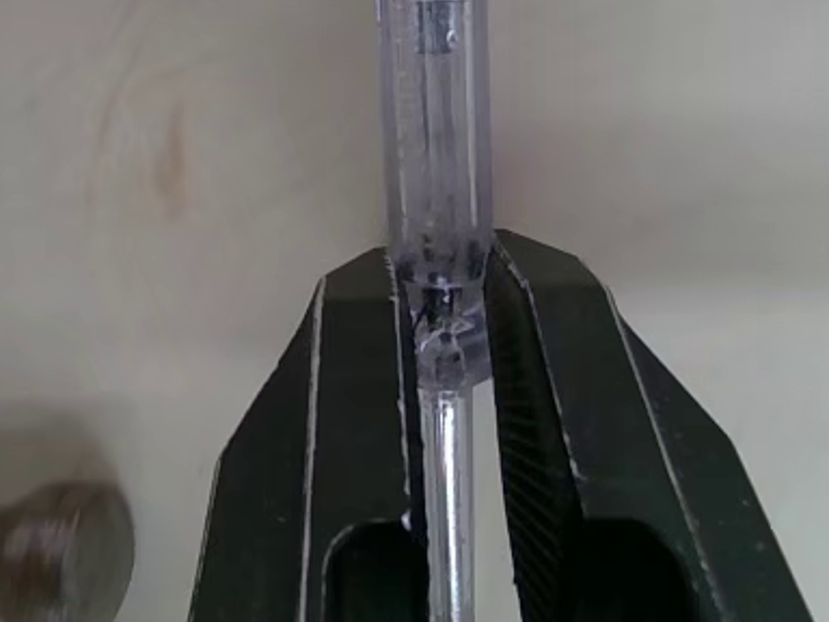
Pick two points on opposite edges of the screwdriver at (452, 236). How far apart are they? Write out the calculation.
Real span ~ 1.2 cm
Edge pixels: (389, 238), (490, 236)
Span in pixels = sqrt((490 - 389)**2 + (238 - 236)**2) = 101 px
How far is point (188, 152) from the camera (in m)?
0.11
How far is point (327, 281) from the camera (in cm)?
8.9
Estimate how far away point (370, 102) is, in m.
0.10
